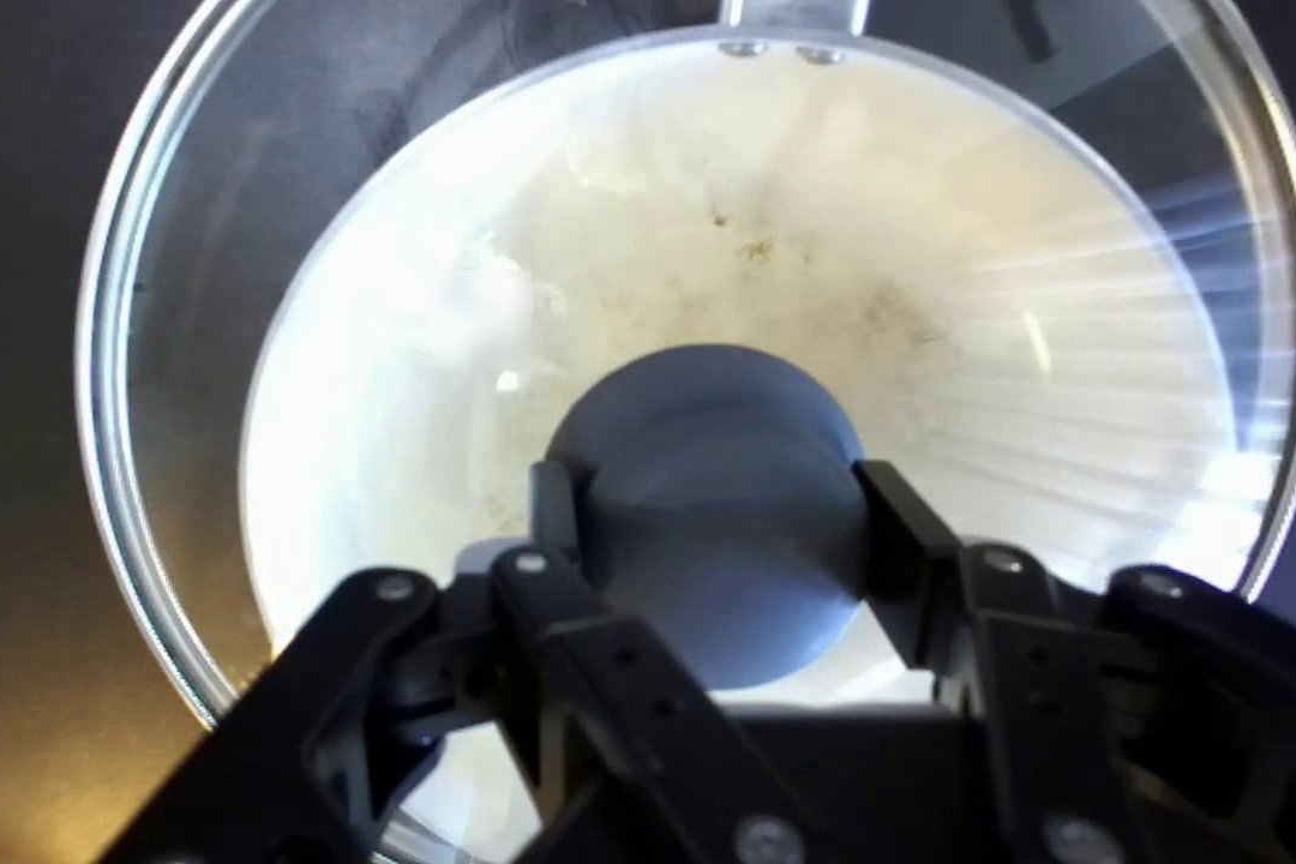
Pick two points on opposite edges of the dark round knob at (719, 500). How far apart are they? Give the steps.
Physical size ≈ 6.0 cm
Opposite edges: (592, 390), (852, 615)
Apparent size = √((852 − 592)² + (615 − 390)²) = 344 px
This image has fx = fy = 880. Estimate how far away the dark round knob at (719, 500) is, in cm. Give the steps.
Depth = focal length × physical size / apparent size = 880 × 6.0 / 344 = 15.3 cm
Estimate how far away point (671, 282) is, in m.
0.285
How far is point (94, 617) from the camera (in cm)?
35.4
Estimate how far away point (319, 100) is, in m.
0.281
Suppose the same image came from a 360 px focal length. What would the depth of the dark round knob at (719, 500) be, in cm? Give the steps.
Depth = focal length × physical size / apparent size = 360 × 6.0 / 344 = 6.3 cm
